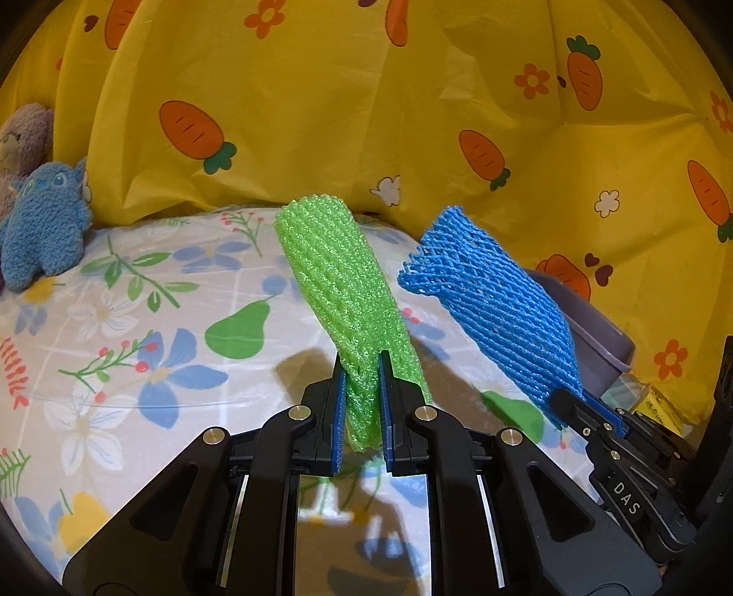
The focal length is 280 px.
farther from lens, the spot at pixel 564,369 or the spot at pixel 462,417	the spot at pixel 462,417
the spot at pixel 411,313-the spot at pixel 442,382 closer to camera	the spot at pixel 442,382
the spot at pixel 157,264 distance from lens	28.8 centimeters
